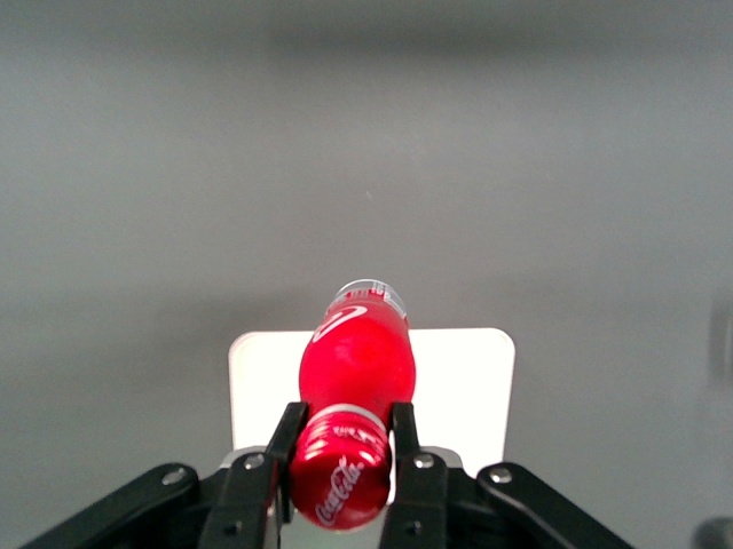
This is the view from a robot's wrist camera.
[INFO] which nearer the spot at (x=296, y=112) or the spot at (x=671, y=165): the spot at (x=296, y=112)
